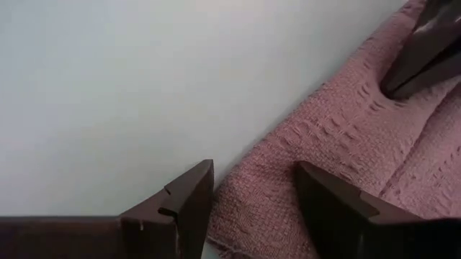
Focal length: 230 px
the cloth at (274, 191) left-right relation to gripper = right
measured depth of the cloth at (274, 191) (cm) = 11
